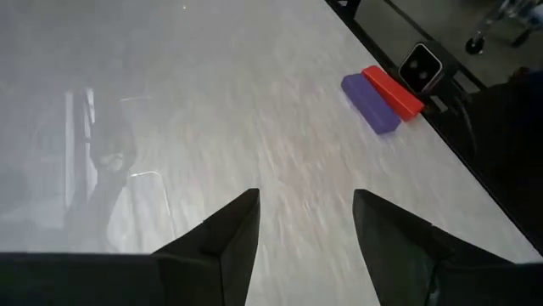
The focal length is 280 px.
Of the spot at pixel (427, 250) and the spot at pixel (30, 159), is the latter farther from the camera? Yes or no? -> Yes.
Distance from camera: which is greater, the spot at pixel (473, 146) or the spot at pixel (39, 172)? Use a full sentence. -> From the camera's viewpoint, the farther of the spot at pixel (473, 146) and the spot at pixel (39, 172) is the spot at pixel (473, 146).
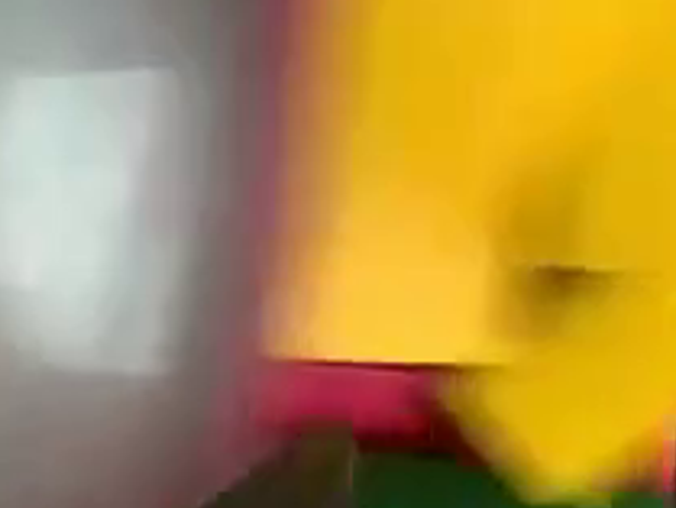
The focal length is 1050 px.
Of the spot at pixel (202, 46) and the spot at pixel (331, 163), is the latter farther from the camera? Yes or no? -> No.
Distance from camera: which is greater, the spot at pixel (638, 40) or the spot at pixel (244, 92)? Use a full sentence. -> From the camera's viewpoint, the farther of the spot at pixel (638, 40) and the spot at pixel (244, 92) is the spot at pixel (244, 92).
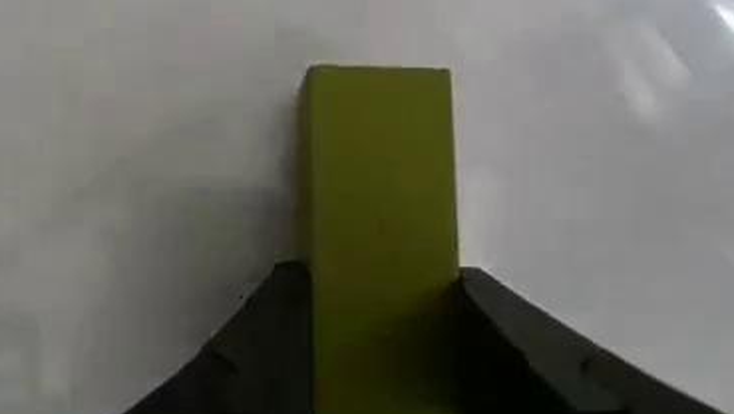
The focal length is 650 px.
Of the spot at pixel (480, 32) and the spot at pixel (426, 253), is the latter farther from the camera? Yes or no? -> No.
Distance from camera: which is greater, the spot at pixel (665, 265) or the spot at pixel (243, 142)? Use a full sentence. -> From the camera's viewpoint, the farther of the spot at pixel (665, 265) and the spot at pixel (243, 142) is the spot at pixel (665, 265).
